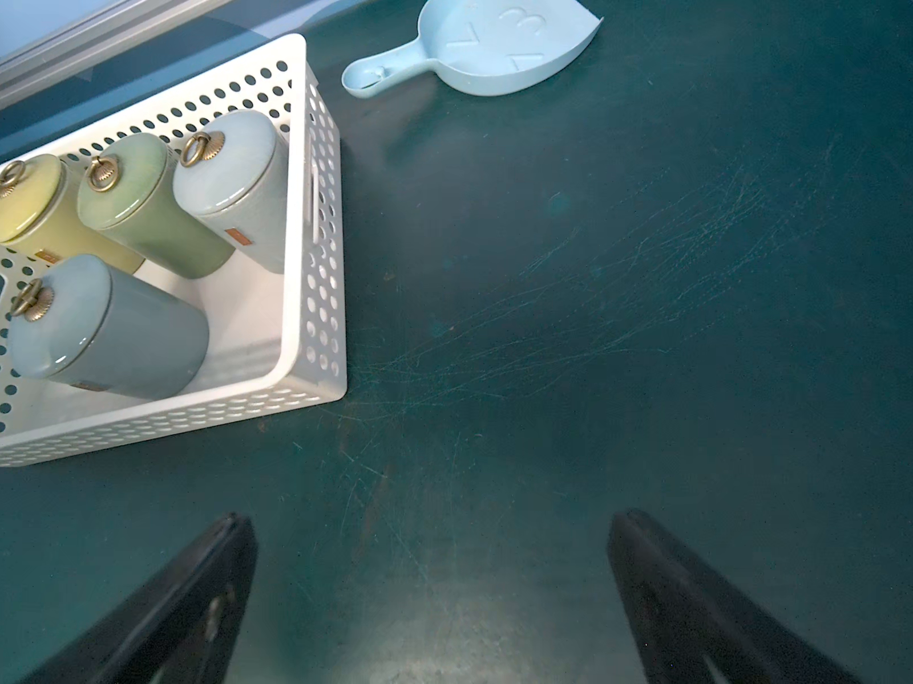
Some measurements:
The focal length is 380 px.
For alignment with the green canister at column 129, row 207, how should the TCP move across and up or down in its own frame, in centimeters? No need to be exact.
The in-plane displacement from the gripper axis to the green canister at column 129, row 207 amounts to 22 cm left and 4 cm up.
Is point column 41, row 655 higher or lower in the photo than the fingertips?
In the photo, point column 41, row 655 appears lower than the fingertips.
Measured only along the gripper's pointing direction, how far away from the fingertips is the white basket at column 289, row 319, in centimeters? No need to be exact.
Still 13 cm.
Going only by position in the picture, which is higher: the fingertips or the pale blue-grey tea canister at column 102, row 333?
The pale blue-grey tea canister at column 102, row 333 is higher in the picture.
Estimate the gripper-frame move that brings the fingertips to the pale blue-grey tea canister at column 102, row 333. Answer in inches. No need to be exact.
Move the gripper 8 in left, 1 in down and 6 in forward.
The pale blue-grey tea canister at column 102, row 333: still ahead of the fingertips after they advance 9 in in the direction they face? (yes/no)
no
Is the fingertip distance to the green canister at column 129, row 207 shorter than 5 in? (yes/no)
no
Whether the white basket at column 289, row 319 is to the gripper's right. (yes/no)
no
